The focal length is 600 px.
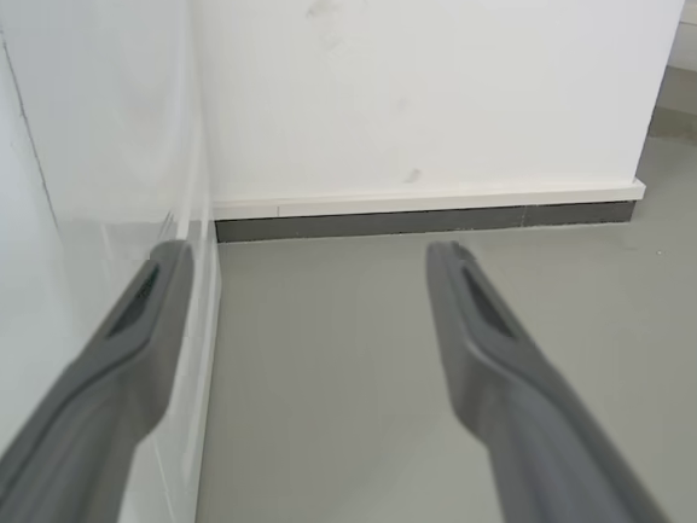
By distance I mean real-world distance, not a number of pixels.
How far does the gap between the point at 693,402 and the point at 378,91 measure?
22.17 inches

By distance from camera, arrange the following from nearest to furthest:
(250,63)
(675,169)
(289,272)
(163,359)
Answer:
(163,359)
(250,63)
(289,272)
(675,169)

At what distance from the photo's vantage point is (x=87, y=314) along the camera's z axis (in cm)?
28.9

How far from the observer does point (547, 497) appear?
7.3cm

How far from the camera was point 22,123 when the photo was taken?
0.222m

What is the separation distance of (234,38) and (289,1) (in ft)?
0.298

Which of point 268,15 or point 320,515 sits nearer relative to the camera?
point 320,515

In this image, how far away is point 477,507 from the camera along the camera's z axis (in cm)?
61.8

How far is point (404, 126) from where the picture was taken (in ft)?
2.958

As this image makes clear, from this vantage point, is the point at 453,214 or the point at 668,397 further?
the point at 453,214

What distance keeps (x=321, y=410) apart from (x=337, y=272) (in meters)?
0.264

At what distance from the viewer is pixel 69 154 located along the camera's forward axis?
10.62 inches

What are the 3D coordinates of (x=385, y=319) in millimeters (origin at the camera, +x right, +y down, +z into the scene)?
(51, 79, 843)

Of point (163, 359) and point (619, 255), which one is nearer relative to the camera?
point (163, 359)

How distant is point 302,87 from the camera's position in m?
0.857

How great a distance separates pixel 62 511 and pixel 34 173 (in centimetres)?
20.7

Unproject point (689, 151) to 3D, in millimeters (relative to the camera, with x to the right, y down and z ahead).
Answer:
(692, -226, 1252)

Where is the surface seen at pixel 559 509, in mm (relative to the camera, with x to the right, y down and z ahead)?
(24, 28, 71)

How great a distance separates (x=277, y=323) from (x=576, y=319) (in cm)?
40.9

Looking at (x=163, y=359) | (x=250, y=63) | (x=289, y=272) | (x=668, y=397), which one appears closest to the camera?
(x=163, y=359)

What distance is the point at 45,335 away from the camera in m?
0.284

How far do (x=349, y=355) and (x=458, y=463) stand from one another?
0.636 ft

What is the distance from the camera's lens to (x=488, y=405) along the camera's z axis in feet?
0.291
